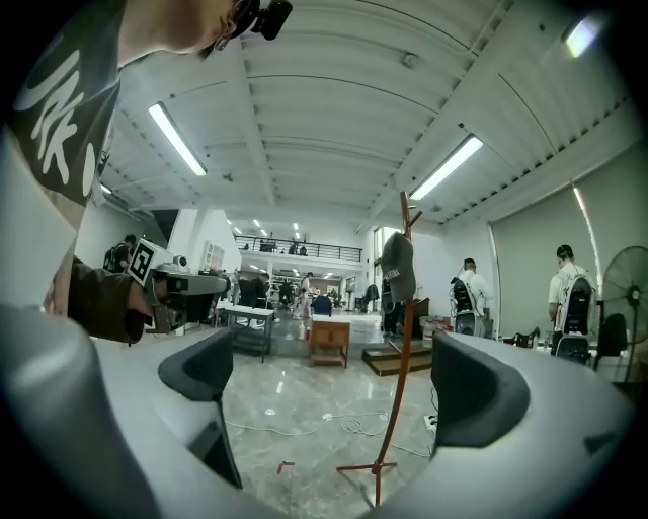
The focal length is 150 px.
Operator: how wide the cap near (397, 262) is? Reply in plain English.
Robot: The real width of the cap near (397, 262) is roughly 12.3 cm.
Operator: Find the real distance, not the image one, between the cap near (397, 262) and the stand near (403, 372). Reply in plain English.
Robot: The Euclidean distance from the cap near (397, 262) to the stand near (403, 372) measures 50.1 cm.
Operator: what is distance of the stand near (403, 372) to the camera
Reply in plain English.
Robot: The picture puts the stand near (403, 372) at a depth of 54.7 cm.
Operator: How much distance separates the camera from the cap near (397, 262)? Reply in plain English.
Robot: Looking through the camera, the cap near (397, 262) is about 58.9 cm away.
